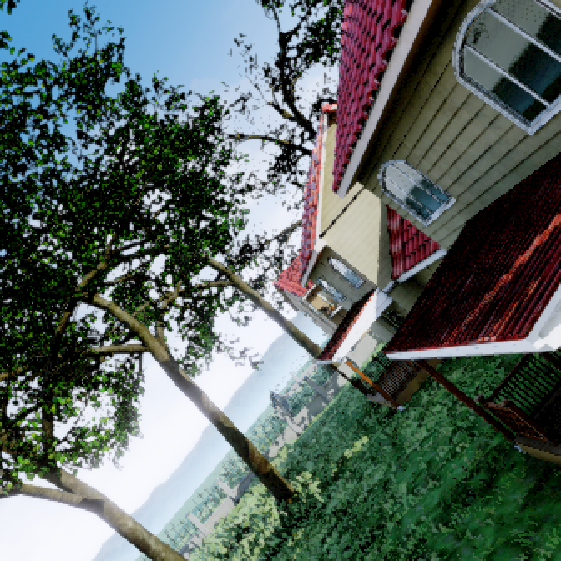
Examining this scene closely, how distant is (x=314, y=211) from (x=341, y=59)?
7214 mm

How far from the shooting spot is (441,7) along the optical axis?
7388mm

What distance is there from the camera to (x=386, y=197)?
527 inches

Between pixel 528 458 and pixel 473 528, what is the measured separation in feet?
5.50

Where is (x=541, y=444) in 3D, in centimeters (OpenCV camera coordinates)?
(439, 285, 956)

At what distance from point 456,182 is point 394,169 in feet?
5.62

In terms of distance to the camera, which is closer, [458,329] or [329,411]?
[458,329]

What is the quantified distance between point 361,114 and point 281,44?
2256 cm

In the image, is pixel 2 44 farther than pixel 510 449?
Yes

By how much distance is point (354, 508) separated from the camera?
1614 centimetres

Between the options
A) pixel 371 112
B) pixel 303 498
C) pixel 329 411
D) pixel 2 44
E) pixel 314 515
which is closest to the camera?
pixel 371 112

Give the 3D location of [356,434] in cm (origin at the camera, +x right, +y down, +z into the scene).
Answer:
(313, 672, 2316)

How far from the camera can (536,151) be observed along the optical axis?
8.43 metres

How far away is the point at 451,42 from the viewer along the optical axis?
25.5ft

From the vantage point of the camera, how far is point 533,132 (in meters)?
8.11

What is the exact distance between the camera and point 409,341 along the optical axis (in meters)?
9.43

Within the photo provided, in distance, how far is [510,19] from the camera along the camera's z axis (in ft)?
22.7

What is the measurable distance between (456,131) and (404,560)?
27.5ft

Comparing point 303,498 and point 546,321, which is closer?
point 546,321

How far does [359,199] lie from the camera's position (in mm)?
21086

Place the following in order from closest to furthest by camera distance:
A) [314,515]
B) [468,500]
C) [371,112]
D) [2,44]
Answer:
[371,112] < [468,500] < [2,44] < [314,515]

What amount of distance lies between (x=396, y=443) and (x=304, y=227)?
12.3 meters

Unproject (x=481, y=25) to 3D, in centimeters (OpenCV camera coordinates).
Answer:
(246, -317, 727)
